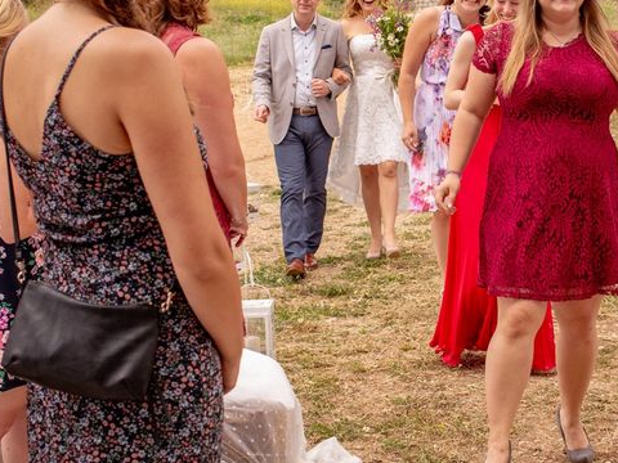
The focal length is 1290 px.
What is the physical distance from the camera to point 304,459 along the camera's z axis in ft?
17.0

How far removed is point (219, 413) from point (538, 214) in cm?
244

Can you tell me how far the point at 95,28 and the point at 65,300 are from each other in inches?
20.8

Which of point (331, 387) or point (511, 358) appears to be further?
point (331, 387)

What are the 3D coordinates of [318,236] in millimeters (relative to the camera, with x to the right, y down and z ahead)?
(72, 34, 9620)

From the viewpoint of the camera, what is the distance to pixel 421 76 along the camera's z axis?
27.1 feet

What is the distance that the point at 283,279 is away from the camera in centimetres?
927

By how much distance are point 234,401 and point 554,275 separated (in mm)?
1264

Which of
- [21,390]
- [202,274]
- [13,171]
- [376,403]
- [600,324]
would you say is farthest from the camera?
[600,324]

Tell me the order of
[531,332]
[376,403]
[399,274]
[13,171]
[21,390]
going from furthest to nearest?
1. [399,274]
2. [376,403]
3. [531,332]
4. [21,390]
5. [13,171]

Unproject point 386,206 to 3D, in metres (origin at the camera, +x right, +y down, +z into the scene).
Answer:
(0.59, -0.19, 9.80)

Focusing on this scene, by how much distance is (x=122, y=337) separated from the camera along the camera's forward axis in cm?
246

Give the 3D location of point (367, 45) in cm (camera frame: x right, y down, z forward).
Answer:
(44, -141, 976)

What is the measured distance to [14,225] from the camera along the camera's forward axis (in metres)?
2.81

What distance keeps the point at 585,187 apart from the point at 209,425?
2.58 m

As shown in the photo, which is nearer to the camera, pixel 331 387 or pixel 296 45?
pixel 331 387

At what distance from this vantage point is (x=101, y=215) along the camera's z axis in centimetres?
245

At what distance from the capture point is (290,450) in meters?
4.88

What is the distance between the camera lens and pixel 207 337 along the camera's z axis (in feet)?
8.38

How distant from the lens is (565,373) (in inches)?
199

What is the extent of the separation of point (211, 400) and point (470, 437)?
3238 millimetres

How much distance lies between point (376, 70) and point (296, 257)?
5.44 feet

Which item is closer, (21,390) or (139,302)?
(139,302)
